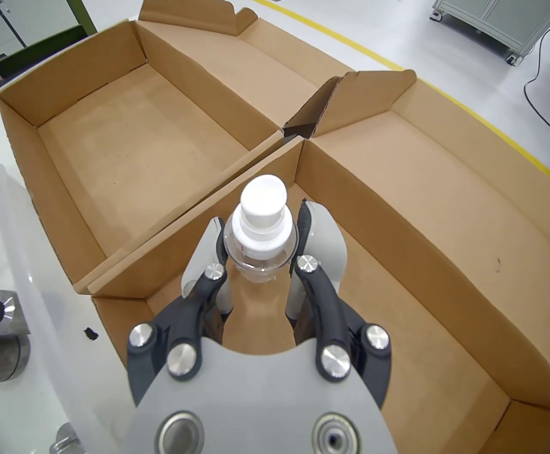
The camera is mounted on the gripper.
[INFO] the point at (126, 132) depth (from camera): 10.9 inches.
[INFO] distance camera to the point at (404, 265): 7.3 inches.
[INFO] real distance the point at (386, 356) to the white cap @ (262, 224): 2.4 inches.
[INFO] the white cap @ (262, 224) range from camera: 3.3 inches.
[INFO] the point at (386, 356) depth from viewpoint: 2.4 inches.
